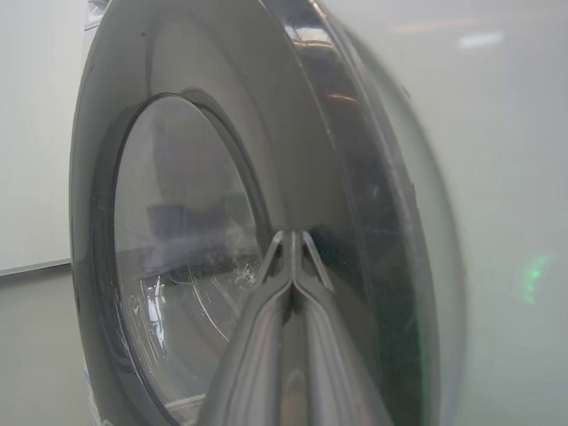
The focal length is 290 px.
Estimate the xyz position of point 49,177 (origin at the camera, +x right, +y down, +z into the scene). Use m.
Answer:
(-0.759, -0.114, 0.916)

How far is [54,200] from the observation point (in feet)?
3.11

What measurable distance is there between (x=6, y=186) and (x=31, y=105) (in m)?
0.25

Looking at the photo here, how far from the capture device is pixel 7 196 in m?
0.85

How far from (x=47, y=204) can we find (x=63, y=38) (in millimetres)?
516

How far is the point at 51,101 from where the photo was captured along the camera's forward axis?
846mm

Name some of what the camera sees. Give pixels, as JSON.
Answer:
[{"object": "glass window", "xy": [175, 207]}]

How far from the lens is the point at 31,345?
65.7 centimetres

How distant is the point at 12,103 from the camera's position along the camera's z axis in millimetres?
779

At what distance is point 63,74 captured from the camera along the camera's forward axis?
840mm

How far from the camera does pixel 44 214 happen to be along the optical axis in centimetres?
94.3

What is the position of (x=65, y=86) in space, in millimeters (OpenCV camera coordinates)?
(-664, -384, 855)

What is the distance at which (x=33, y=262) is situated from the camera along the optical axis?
0.97 metres
